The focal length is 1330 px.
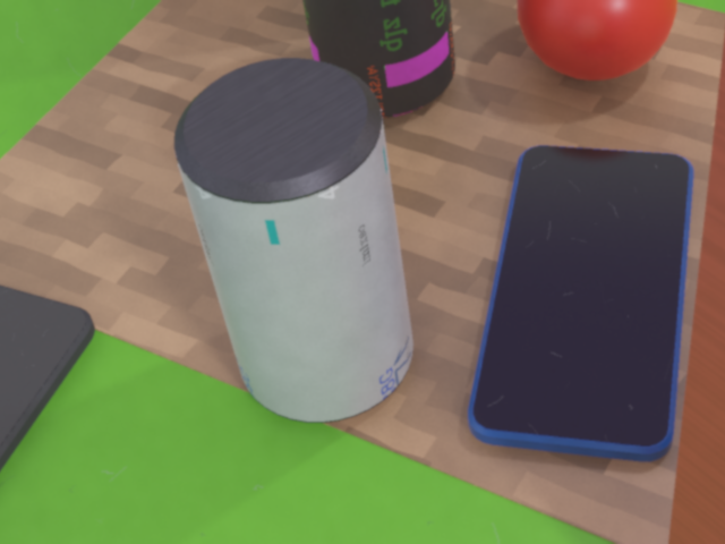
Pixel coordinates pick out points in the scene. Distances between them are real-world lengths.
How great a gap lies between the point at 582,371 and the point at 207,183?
159 millimetres

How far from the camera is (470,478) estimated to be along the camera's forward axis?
1.515 feet

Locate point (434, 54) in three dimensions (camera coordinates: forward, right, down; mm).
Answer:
(571, 31, -94)

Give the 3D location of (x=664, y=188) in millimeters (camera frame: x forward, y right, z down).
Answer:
(532, 122, -34)

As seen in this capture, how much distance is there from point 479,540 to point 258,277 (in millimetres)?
117

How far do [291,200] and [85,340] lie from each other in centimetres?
15.7

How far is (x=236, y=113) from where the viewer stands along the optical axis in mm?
418

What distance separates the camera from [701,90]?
58.1 cm

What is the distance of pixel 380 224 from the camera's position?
428mm

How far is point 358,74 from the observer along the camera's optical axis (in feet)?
1.865

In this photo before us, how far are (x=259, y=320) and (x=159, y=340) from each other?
0.300 feet

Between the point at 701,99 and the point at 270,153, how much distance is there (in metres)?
0.251

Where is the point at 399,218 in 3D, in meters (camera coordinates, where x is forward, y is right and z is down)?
(0.550, 0.015, -0.022)

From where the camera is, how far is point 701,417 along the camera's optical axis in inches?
12.65

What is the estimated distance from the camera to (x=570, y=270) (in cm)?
50.9

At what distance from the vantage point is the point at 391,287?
1.485 ft

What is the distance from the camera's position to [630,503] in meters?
0.448

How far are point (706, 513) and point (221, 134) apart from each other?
0.601ft
